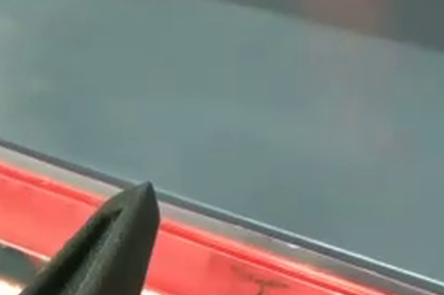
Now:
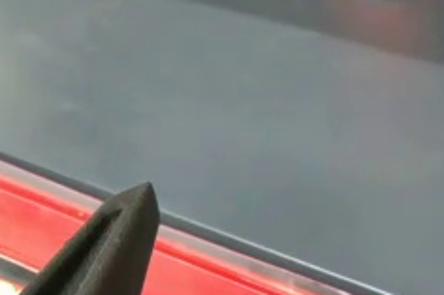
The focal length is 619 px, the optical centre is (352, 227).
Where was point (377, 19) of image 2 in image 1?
[334, 1]
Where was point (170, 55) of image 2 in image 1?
[134, 37]
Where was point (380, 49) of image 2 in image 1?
[337, 28]
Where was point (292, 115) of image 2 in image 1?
[251, 90]
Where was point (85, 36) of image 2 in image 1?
[51, 20]
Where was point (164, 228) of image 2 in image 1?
hidden
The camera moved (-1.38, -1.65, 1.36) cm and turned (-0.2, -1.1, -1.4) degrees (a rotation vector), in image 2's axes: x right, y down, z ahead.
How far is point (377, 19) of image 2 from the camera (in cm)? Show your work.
In image 1: (334, 1)
Lens distortion: small
Without the rotation = (334, 1) rotated by (0.2, 1.1, 1.4) degrees = (351, -2)
Disparity in x = 351 - 377 = -26 px
Pixels from centre = 351 - 352 = -1 px
Depth = (focal length * move right - pixels from centre * move ahead) / disparity = (619 * (-1.38) - (-1) * 1.36) / (-26) = (-854.22 - (-1.36)) / (-26) = -852.86 / (-26) = 32.8 cm
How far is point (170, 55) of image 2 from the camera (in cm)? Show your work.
In image 1: (134, 37)
Lens distortion: small
Without the rotation = (134, 37) rotated by (0.2, 1.1, 1.4) degrees = (152, 31)
Disparity in y = 31 - 55 = -24 px
Pixels from centre = 31 - 227 = -196 px
Depth = (focal length * move down - pixels from centre * move ahead) / disparity = (619 * (-1.65) - (-196) * 1.36) / (-24) = (-1021.35 - (-266.56)) / (-24) = -754.79 / (-24) = 31.4 cm
